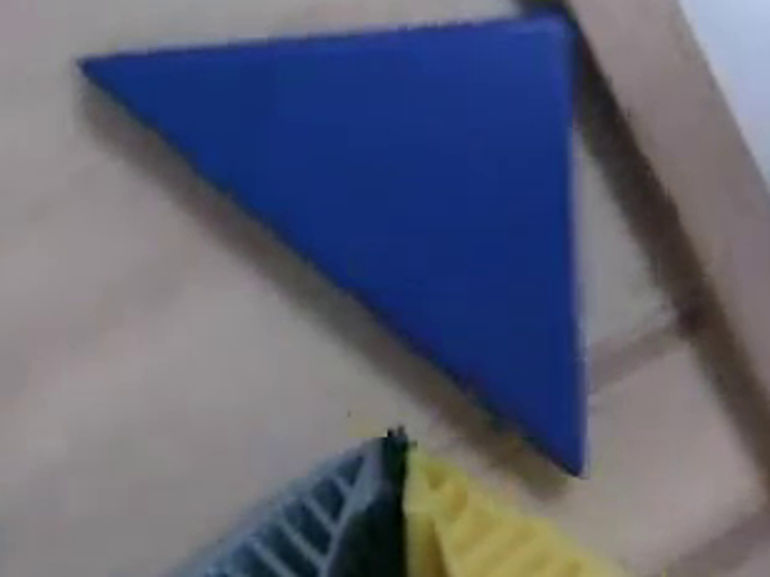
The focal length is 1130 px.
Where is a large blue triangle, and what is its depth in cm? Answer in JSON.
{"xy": [403, 153], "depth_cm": 11.5}
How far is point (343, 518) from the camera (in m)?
0.11
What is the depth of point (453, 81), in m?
0.12
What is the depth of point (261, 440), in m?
0.12
